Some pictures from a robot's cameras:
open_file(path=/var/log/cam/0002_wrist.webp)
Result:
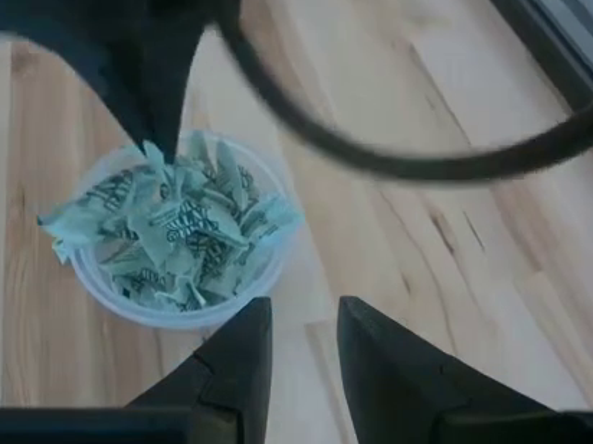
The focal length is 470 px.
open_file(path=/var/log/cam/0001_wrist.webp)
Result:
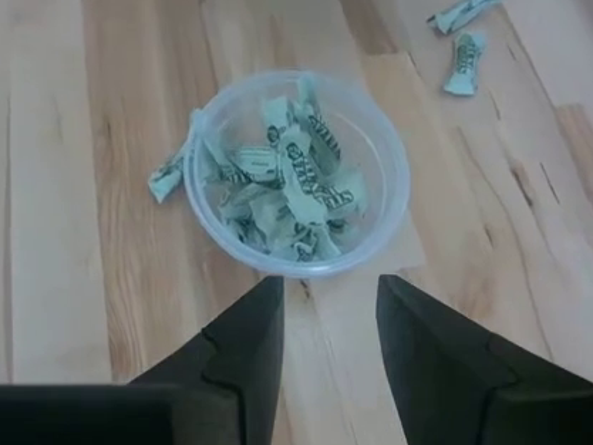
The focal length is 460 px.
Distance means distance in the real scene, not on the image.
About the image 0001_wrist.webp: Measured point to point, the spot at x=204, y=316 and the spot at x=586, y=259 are two hundred thirty millimetres apart.
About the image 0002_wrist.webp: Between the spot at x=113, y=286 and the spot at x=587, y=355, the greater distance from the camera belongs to the spot at x=587, y=355.
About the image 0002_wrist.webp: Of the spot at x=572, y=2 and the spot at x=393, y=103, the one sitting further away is the spot at x=572, y=2.
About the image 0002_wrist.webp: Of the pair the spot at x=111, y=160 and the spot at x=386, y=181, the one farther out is the spot at x=386, y=181.
